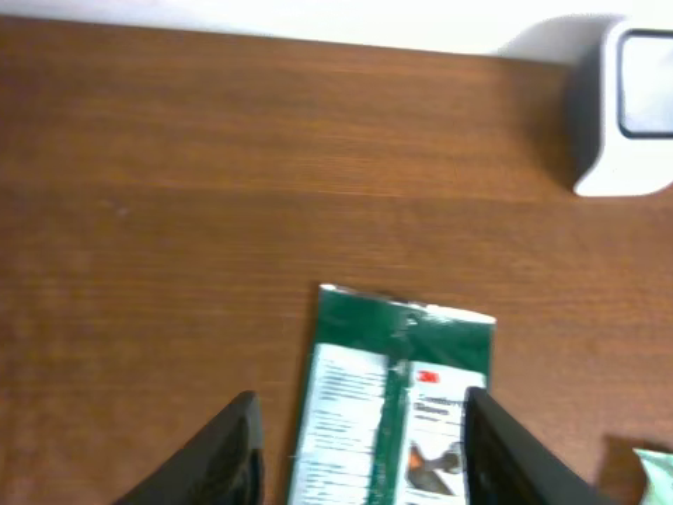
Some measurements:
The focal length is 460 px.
**What's the depth to point (255,385)?**
Approx. 33.2 centimeters.

**Need the closer of point (442,403) and point (550,20) to the camera.**
Point (442,403).

**What's the range from the camera to point (288,202)?**
Approx. 37.2 centimeters.

**Judge whether point (668,445) lies more than 80 centimeters away from the camera.**
Nope.

**How far is point (125,135) from me, looking through this camera?**
Approx. 37.6 centimeters.

**Looking at this photo, what's the depth of point (313,244)?**
Approx. 36.4 centimeters.

**Tell me the distance between point (313,244) and point (288,202).**
Approx. 4.1 centimeters.

